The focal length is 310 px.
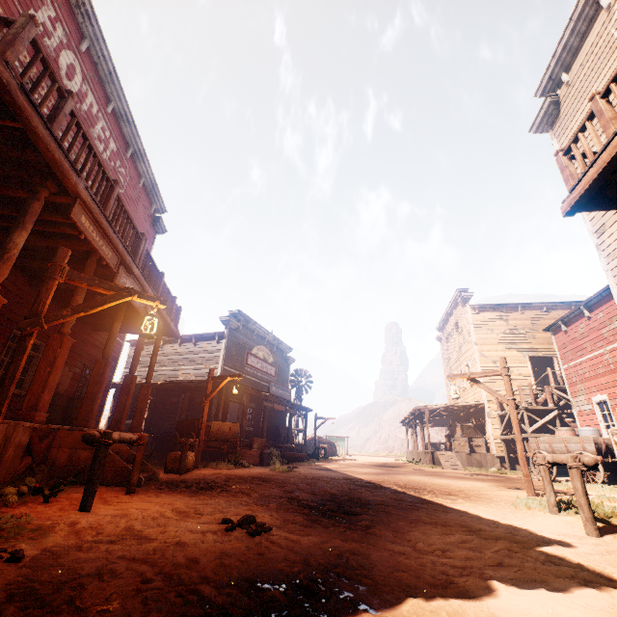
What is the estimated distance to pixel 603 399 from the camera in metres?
12.7

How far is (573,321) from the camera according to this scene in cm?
1449

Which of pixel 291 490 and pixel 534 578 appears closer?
pixel 534 578

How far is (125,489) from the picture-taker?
560 centimetres

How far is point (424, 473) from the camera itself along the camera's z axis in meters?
13.6

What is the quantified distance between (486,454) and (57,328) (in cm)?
2306

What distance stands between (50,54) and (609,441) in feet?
70.4

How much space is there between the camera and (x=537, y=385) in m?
28.7

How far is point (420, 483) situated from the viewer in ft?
30.3

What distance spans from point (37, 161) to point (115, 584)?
6000 millimetres

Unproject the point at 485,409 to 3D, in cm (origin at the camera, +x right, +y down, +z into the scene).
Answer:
(1169, 666, 2039)

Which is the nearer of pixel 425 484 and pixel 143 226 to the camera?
pixel 425 484

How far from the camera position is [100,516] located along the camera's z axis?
3.54 meters

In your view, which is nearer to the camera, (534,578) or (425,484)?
(534,578)

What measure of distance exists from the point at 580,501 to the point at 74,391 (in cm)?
1427

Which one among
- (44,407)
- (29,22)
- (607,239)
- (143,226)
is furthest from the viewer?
(143,226)

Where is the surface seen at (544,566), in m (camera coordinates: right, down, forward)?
(2.01, 2.19, 2.62)

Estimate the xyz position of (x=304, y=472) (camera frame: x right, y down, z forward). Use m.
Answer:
(-0.15, 5.82, 10.93)

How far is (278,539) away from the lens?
9.95 feet

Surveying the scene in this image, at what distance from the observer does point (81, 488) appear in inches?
212

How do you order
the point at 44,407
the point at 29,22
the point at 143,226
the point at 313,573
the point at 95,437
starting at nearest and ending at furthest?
1. the point at 313,573
2. the point at 95,437
3. the point at 29,22
4. the point at 44,407
5. the point at 143,226

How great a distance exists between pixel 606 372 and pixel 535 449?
167 inches

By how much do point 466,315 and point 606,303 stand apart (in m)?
11.3
